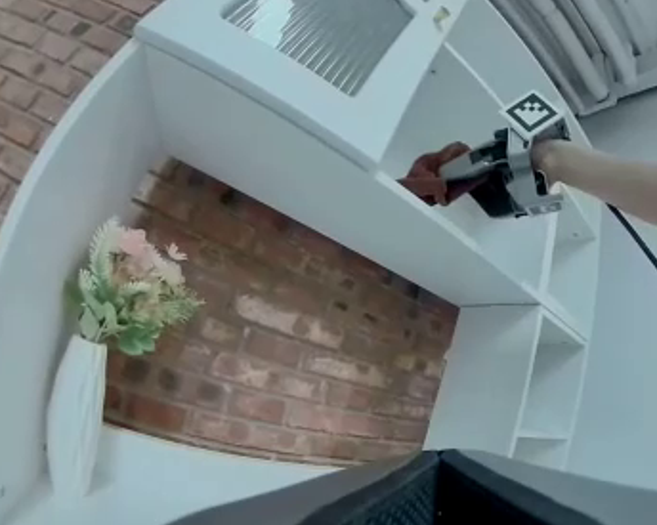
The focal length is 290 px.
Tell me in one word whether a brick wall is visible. Yes
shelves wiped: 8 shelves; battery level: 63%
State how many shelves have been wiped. 8 shelves have been wiped.
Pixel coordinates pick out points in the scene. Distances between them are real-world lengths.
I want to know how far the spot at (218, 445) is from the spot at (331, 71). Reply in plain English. It's about 63.6 centimeters.
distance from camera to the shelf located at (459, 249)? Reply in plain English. 41.6 centimeters.
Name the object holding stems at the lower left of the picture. It is a white vase.
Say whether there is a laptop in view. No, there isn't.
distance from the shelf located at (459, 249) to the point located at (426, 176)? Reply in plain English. I'd say 12.2 centimeters.
